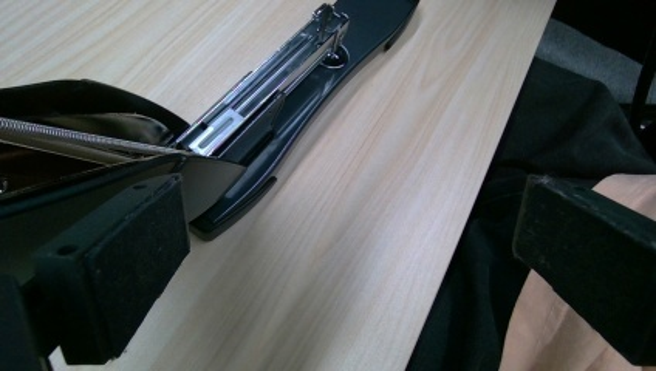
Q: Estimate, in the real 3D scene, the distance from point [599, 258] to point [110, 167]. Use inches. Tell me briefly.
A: The distance of point [599, 258] from point [110, 167] is about 4.1 in.
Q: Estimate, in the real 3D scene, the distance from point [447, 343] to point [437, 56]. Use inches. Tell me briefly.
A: The distance of point [447, 343] from point [437, 56] is about 7.9 in.
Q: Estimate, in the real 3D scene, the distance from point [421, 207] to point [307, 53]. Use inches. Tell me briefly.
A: The distance of point [421, 207] from point [307, 53] is about 4.4 in.
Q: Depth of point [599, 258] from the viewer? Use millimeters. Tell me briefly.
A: From the lens, point [599, 258] is about 68 mm away.
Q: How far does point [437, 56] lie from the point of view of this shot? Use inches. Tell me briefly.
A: The camera sees point [437, 56] at a depth of 10.0 in.
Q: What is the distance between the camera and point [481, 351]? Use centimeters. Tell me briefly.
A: Point [481, 351] lies at roughly 18.5 cm from the camera.
